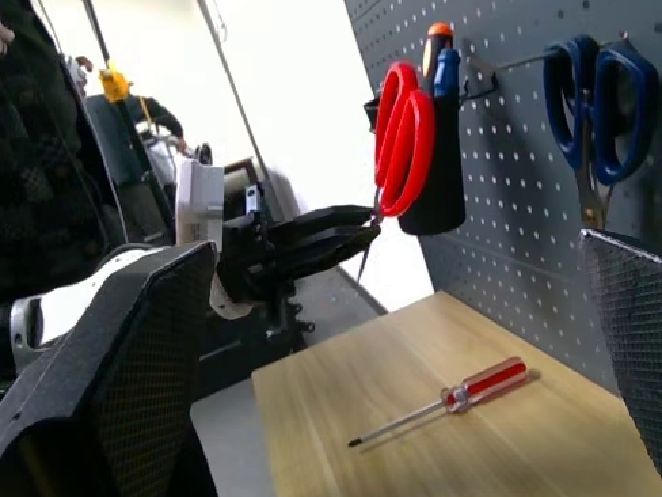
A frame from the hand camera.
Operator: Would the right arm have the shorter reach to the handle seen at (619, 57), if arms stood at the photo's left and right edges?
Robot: Yes
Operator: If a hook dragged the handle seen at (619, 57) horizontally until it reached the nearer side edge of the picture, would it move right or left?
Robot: Right
